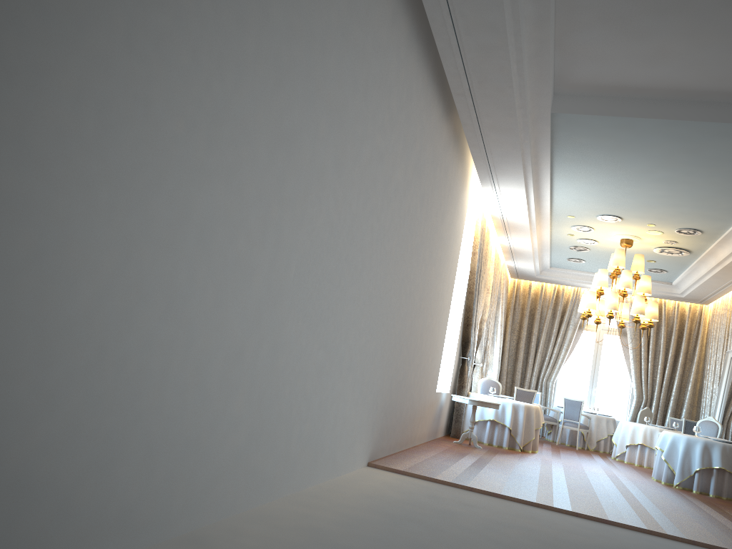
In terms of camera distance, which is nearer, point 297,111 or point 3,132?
point 3,132

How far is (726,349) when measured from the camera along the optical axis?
14132mm

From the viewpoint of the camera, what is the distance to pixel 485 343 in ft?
46.0

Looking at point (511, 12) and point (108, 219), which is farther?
point (511, 12)

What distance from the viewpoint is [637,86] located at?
23.2 feet

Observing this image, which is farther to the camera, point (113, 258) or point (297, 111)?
point (297, 111)

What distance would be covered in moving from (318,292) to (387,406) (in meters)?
2.83

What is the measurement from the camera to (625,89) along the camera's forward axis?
7.18m

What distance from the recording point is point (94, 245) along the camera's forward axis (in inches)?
93.4

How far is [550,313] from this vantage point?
56.3 feet

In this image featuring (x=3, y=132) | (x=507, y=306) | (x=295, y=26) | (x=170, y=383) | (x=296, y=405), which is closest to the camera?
(x=3, y=132)

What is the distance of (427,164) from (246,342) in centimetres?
423

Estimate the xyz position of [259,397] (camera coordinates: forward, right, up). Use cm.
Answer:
(391, -66, -76)

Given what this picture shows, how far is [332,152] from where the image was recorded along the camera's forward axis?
4490mm

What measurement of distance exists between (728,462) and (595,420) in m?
5.17

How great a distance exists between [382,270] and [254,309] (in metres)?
2.58

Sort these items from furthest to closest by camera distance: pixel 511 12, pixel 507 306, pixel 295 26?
pixel 507 306, pixel 511 12, pixel 295 26

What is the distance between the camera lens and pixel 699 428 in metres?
10.8

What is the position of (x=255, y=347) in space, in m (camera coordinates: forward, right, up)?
(3.76, -0.66, -0.43)

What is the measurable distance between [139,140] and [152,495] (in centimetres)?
163

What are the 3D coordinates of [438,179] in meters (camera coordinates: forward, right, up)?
(7.94, 0.91, 1.19)

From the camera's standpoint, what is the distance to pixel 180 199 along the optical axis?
2847mm

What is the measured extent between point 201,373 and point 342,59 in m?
2.42
